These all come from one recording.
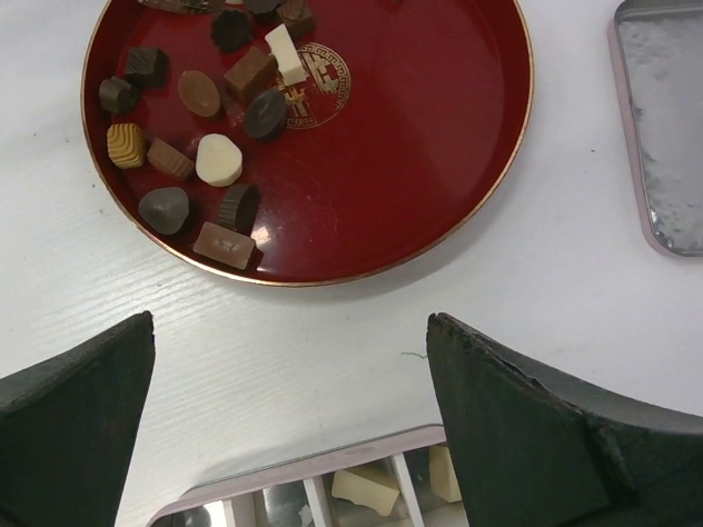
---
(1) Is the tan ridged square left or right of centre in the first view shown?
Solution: Left.
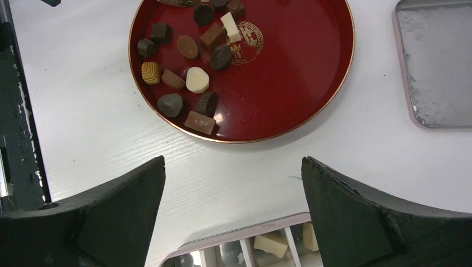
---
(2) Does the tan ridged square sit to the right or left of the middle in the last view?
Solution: Left.
